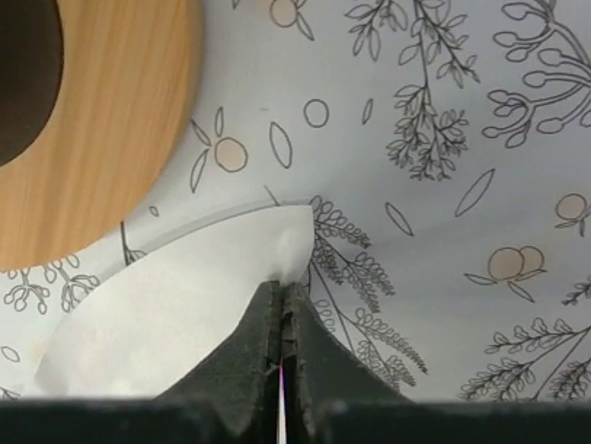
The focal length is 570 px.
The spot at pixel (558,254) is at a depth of 14.0 centimetres.
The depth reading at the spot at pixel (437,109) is 12.6 centimetres.
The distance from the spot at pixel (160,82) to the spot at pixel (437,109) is 6.0 centimetres.
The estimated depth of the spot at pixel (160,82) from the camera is 11.6 centimetres.
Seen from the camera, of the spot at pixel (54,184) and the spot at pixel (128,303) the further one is the spot at pixel (128,303).
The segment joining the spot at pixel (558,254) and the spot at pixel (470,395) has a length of 5.0 centimetres.
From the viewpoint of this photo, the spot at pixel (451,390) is 16.3 centimetres away.
